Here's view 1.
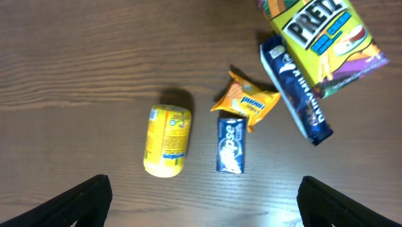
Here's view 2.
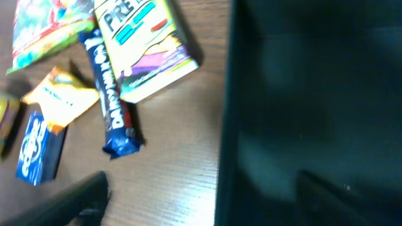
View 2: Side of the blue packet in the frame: left.
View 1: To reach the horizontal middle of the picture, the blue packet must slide left.
